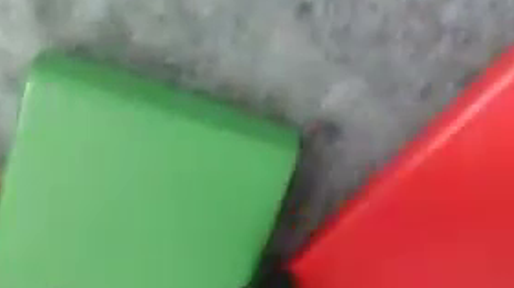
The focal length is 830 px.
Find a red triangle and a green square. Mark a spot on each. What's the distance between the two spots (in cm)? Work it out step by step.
Red triangle: pixel (485, 263), depth ~ 11.5 cm
Green square: pixel (138, 197), depth ~ 11.1 cm
Difference across the image ~ 4.8 cm
Depth difference = 11.5 - 11.1 = 0.4 cm
Total distance = sqrt(difference across the image**2 + depth difference**2) = sqrt(4.8**2 + 0.4**2) = 4.8 cm
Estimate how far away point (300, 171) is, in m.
0.120
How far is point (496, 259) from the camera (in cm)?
11.4
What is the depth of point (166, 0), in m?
0.109
